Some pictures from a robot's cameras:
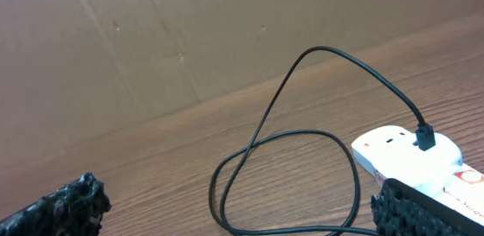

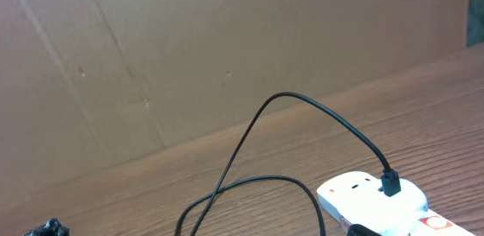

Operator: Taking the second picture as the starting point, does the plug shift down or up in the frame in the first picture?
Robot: Up.
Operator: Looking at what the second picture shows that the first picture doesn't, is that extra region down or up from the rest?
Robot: Up.
